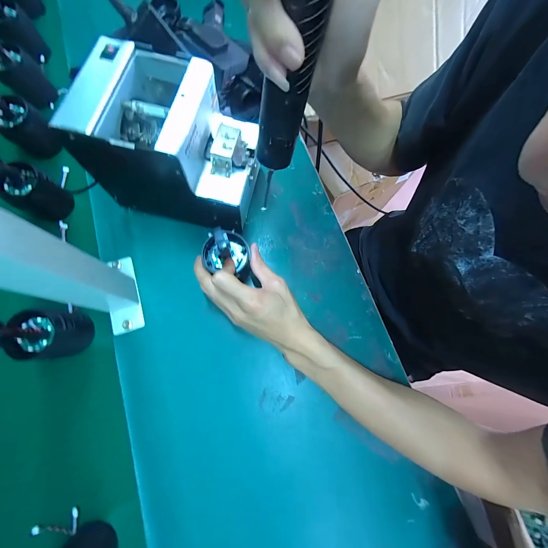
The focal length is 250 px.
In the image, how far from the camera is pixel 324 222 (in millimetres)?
386

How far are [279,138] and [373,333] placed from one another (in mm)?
273

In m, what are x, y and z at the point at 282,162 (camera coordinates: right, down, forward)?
(0.007, -0.102, 0.230)

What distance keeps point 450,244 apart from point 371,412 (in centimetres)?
19.7

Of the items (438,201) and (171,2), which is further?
(171,2)

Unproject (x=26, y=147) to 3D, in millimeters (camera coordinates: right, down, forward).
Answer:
(-368, -187, 373)

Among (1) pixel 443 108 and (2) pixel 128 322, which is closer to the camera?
(1) pixel 443 108

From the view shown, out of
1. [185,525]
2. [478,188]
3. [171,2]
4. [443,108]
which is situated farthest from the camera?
[171,2]

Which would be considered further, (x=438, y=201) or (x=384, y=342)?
(x=384, y=342)

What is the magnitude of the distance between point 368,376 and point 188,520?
25.7cm

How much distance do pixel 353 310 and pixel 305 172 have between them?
0.750 feet

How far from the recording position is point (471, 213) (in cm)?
23.0

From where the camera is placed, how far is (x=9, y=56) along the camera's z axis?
0.375 meters

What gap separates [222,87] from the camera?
0.391m

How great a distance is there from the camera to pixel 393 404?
0.271m

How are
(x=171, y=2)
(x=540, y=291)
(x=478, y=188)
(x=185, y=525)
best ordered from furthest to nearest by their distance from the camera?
(x=171, y=2) → (x=185, y=525) → (x=478, y=188) → (x=540, y=291)

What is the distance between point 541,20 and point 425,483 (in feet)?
1.434

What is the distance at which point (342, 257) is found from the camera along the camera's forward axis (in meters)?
0.371

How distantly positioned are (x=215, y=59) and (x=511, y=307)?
0.476m

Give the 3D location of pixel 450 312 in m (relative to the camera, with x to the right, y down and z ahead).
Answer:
(0.220, 0.048, 0.313)

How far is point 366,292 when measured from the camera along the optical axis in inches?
14.23

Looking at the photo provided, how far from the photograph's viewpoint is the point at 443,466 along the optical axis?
0.842 ft

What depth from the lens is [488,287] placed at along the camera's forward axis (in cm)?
23.1
